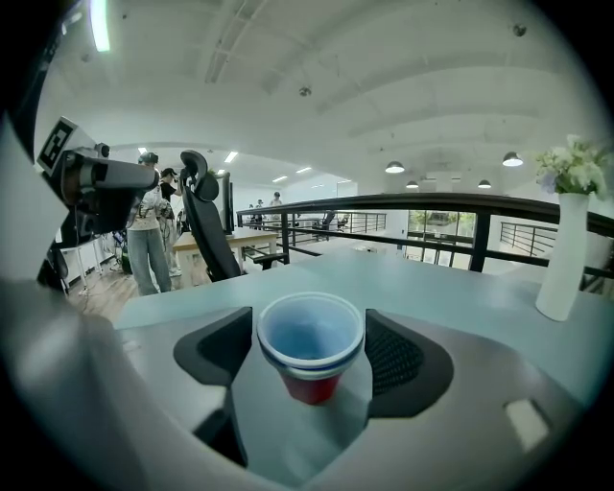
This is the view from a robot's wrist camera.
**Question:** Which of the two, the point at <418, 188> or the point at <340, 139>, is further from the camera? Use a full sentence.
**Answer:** Of the point at <418, 188> and the point at <340, 139>, the more distant from the viewpoint is the point at <418, 188>.

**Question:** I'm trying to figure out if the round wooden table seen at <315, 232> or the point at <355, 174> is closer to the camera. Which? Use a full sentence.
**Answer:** I don't see a round wooden table.

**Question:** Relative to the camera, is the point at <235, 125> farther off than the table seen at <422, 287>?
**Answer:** yep

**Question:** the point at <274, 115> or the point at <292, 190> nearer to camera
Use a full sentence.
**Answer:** Between the point at <292, 190> and the point at <274, 115>, the nearer to the camera turns out to be the point at <274, 115>.

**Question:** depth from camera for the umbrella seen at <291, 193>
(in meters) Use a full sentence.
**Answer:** I can't tell, because I don't see any umbrella.

